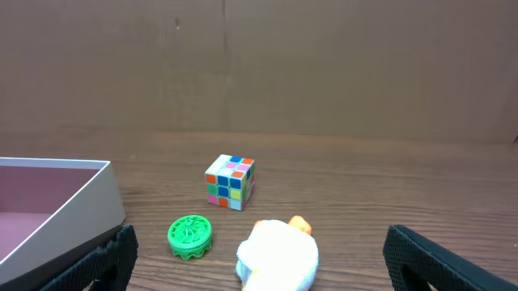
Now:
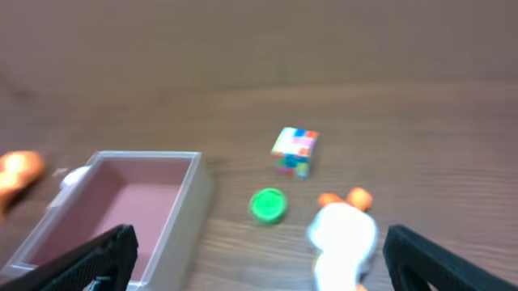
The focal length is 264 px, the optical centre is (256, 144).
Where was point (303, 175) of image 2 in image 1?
[236, 208]
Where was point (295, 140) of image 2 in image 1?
[229, 164]
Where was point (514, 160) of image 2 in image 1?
[438, 199]
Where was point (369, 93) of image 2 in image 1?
[306, 142]
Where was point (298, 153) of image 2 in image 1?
[231, 175]
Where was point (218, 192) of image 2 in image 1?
[127, 223]
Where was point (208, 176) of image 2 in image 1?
[118, 198]
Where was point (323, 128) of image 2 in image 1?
[261, 167]
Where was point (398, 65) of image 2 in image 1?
[331, 120]
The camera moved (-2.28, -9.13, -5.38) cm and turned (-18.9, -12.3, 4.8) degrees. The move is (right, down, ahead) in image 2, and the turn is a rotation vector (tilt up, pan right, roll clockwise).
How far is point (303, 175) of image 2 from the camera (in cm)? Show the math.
In image 1: (236, 208)
Lens distortion: small
With the camera's turn undone = (236, 208) rotated by (18.9, 12.3, -4.8) degrees = (295, 119)
Disparity in y = 119 − 175 = -56 px
Pixels from centre = 119 − 144 = -25 px
Depth = (focal length × move down − pixels from centre × move ahead) / disparity = (264 × (-9.13) − (-25) × (-5.38)) / (-56) = (-2410.32 − 134.5) / (-56) = -2544.82 / (-56) = 45.4 cm
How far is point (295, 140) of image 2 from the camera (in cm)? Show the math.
In image 1: (229, 164)
Lens distortion: small
With the camera's turn undone = (229, 164) rotated by (18.9, 12.3, -4.8) degrees = (284, 75)
Disparity in y = 75 − 140 = -65 px
Pixels from centre = 75 − 144 = -69 px
Depth = (focal length × move down − pixels from centre × move ahead) / disparity = (264 × (-9.13) − (-69) × (-5.38)) / (-65) = (-2410.32 − 371.22) / (-65) = -2781.54 / (-65) = 42.8 cm
